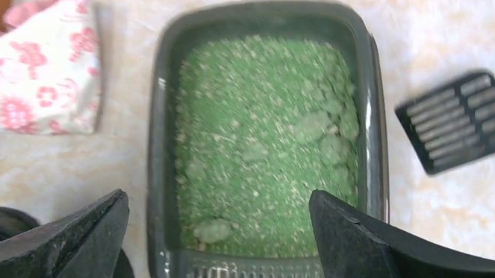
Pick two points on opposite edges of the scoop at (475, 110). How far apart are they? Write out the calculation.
Physical size ≈ 9.4 cm
Edges: (462, 75), (492, 153)
Apparent size = sqrt((492 - 462)^2 + (153 - 75)^2) = 84 px
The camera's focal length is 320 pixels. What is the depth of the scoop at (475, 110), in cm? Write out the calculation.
Distance from the camera = focal length * physical size / apparent size = 320 * 9.4 / 84 = 35.8 cm
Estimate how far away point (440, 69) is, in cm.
40.1
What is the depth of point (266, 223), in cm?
40.1
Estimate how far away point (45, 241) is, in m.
0.084
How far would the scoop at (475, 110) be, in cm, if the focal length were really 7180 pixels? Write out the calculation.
Distance from the camera = focal length * physical size / apparent size = 7180 * 9.4 / 84 = 803.5 cm
